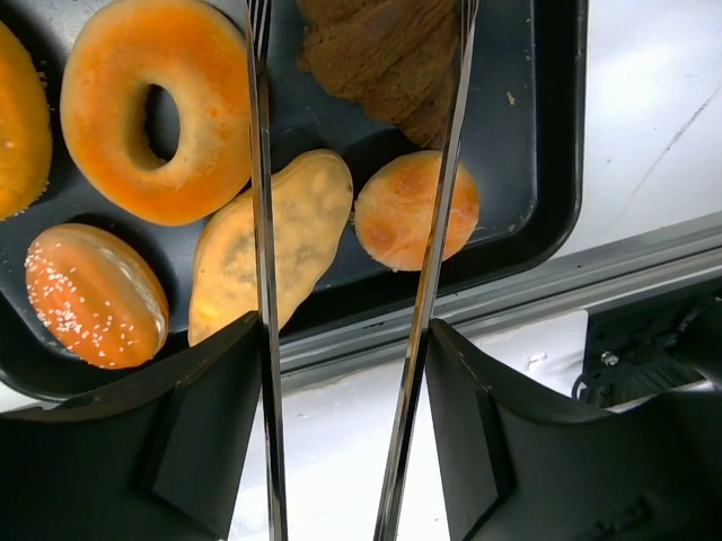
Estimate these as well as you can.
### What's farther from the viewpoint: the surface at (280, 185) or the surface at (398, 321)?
surface at (398, 321)

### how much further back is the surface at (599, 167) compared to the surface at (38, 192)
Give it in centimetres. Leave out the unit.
7.9

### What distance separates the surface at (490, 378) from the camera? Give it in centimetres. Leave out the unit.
9.0

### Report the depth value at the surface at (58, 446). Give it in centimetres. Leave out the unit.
5.1

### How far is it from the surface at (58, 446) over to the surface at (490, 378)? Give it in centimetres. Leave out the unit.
7.3

